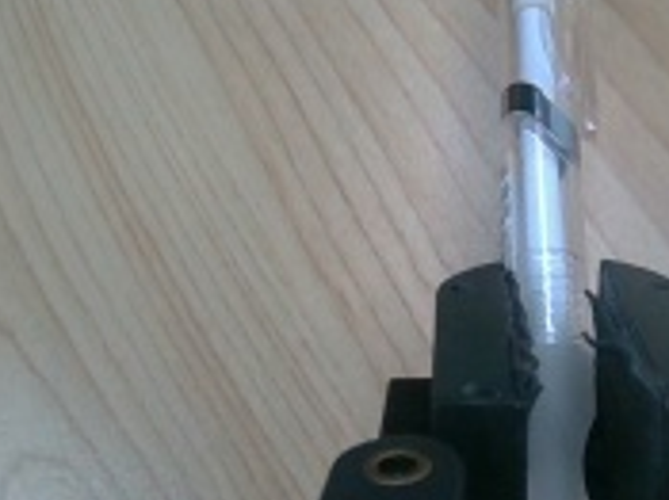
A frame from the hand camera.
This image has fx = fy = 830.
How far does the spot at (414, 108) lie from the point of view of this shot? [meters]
0.16
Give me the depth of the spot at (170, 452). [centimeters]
14
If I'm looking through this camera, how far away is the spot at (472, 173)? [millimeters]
150
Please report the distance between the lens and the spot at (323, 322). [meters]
0.14
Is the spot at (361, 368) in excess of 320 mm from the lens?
no
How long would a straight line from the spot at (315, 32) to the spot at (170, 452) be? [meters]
0.09
